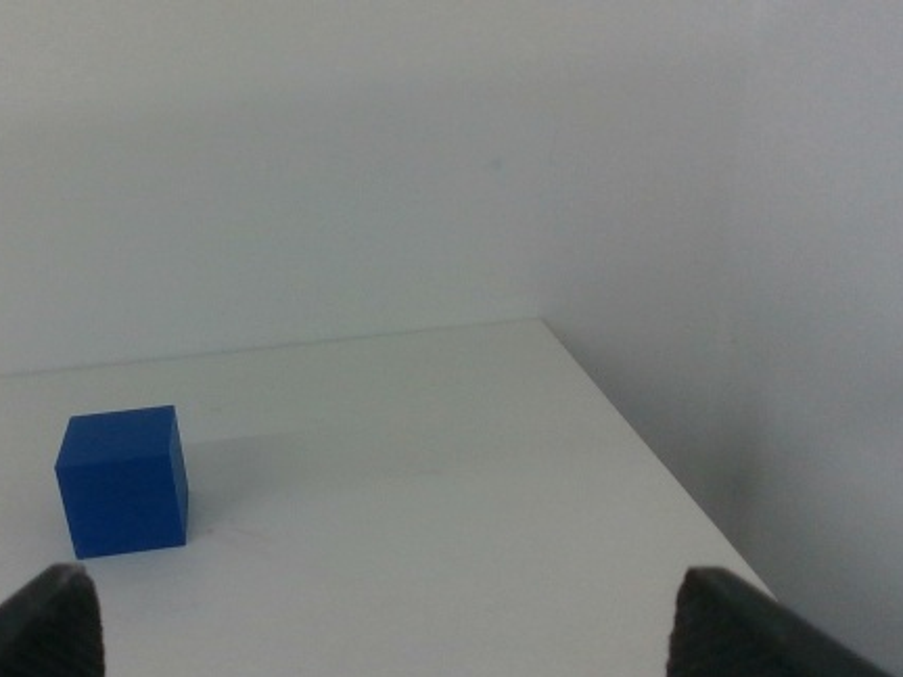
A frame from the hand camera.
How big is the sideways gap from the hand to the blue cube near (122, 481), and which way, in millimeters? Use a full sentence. Taken left-right from the claw, the blue cube near (122, 481) is located 105 mm left.
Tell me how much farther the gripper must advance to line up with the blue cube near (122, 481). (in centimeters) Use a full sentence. Looking down the gripper's axis, the fingertips are behind the blue cube near (122, 481) by 28.8 cm.
